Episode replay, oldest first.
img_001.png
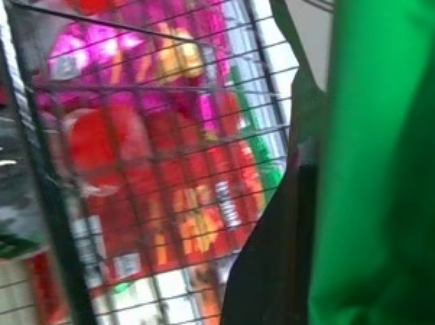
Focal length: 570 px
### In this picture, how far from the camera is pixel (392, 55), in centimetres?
5.4 centimeters

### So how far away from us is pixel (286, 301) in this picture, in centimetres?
6.5 centimeters

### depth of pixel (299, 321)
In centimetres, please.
6.3 centimeters

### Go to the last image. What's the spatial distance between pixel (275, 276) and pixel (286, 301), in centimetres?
0.4 centimeters

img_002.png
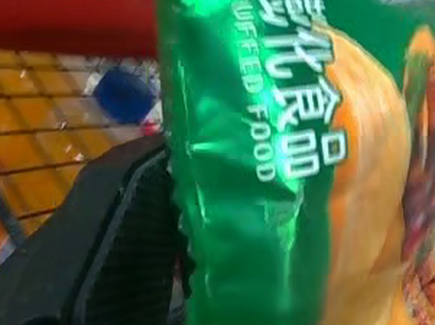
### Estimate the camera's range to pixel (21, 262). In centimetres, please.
7.0 centimeters

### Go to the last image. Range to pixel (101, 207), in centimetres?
7.3 centimeters

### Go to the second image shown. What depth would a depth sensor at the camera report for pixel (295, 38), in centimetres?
7.6 centimeters

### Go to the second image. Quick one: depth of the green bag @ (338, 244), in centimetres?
7.9 centimeters

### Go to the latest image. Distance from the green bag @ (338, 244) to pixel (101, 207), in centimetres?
3.2 centimeters

